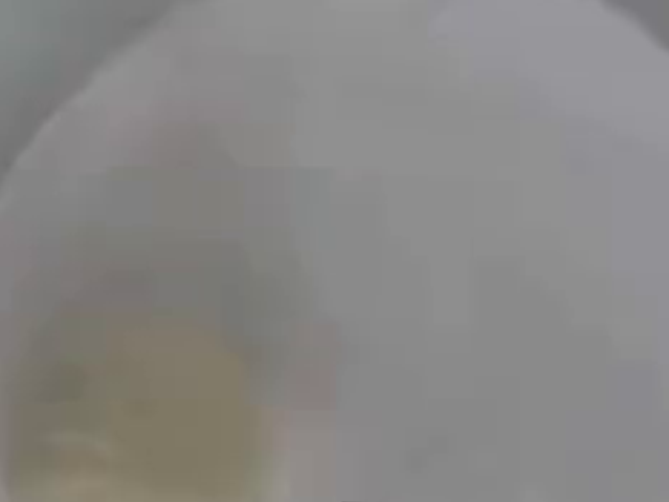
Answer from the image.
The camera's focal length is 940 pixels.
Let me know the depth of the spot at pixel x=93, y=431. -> 26.0 cm
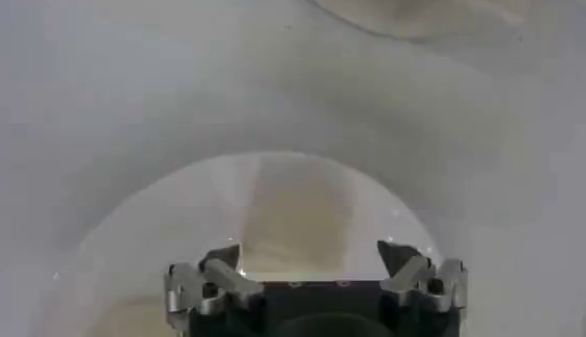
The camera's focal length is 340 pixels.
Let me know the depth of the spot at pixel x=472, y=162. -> 30.5 cm
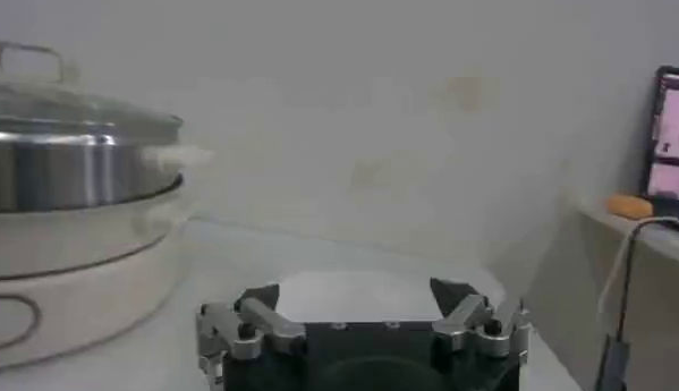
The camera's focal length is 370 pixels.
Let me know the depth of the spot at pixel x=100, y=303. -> 35.4 cm
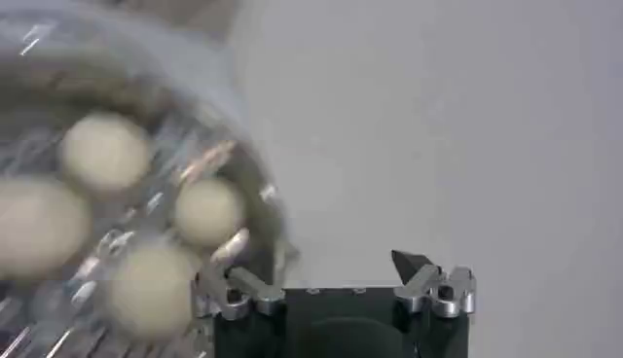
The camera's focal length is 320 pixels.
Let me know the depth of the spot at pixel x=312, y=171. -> 55.8 cm
